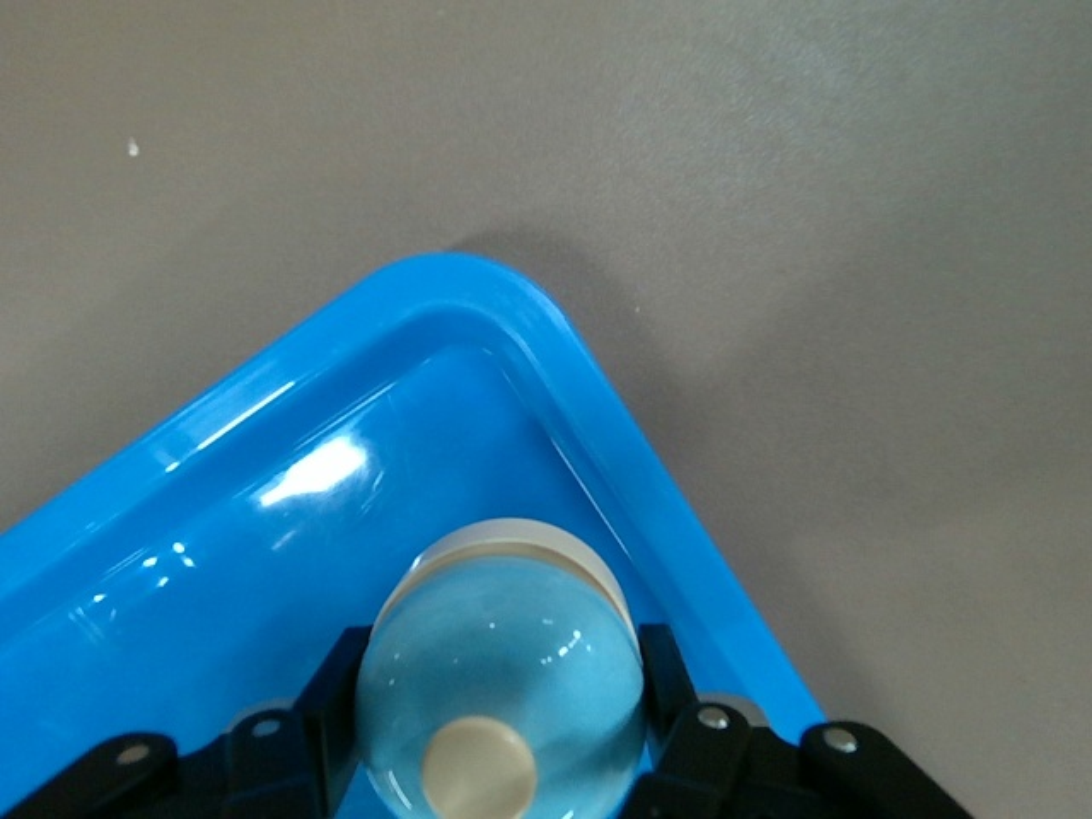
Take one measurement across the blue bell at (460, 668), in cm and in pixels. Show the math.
Actual size ~ 5.5 cm
Endpoints: (360, 668), (642, 668)
Size in the image = 642 - 360 = 282 px
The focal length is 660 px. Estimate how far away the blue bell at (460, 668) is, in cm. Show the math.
Depth = focal length * actual size / size in the image = 660 * 5.5 / 282 = 12.9 cm
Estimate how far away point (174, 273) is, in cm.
19.8
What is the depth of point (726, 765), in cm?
10.0
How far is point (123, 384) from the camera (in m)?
0.205
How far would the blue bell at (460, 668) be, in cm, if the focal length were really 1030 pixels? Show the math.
Depth = focal length * actual size / size in the image = 1030 * 5.5 / 282 = 20.1 cm
